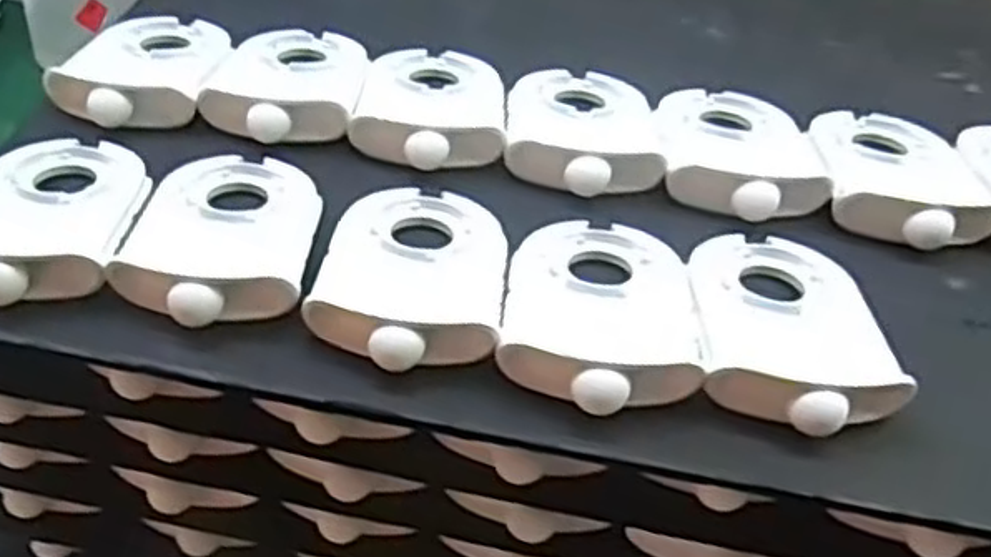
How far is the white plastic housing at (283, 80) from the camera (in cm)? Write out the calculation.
Opposite edges: (200, 92), (361, 91)
True size ≈ 6.4 cm
Size in pixels = sqrt((361 - 200)^2 + (92 - 91)^2) = 161 px
Focal length ≈ 1000 px
Depth = focal length * true size / size in pixels = 1000 * 6.4 / 161 = 39.8 cm
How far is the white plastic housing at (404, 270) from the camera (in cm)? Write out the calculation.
Opposite edges: (303, 299), (504, 298)
True size ≈ 6.4 cm
Size in pixels = sqrt((504 - 303)^2 + (299 - 298)^2) = 201 px
Depth = focal length * true size / size in pixels = 1000 * 6.4 / 201 = 31.8 cm
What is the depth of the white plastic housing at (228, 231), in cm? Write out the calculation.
Opposite edges: (113, 259), (309, 257)
True size ≈ 6.4 cm
Size in pixels = sqrt((309 - 113)^2 + (259 - 257)^2) = 196 px
Depth = focal length * true size / size in pixels = 1000 * 6.4 / 196 = 32.7 cm
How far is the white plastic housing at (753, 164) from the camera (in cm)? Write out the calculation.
Opposite edges: (663, 178), (829, 178)
True size ≈ 6.4 cm
Size in pixels = 829 - 663 = 166 px
Depth = focal length * true size / size in pixels = 1000 * 6.4 / 166 = 38.6 cm
